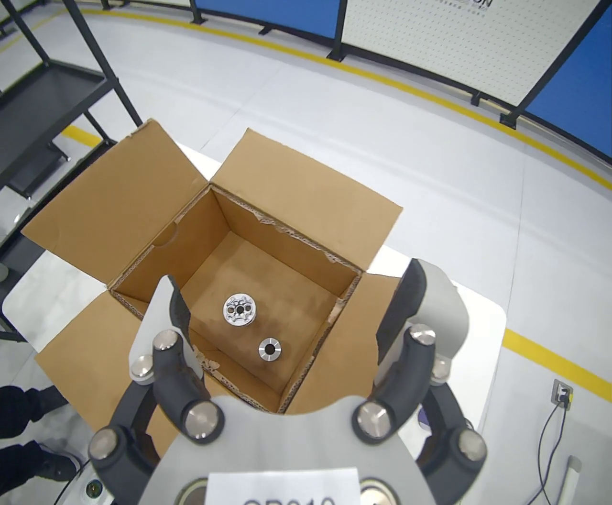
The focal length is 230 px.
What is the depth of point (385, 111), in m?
1.671
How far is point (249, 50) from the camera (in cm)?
191.0
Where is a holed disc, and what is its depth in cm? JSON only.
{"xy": [237, 311], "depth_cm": 41.5}
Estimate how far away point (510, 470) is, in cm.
81.2
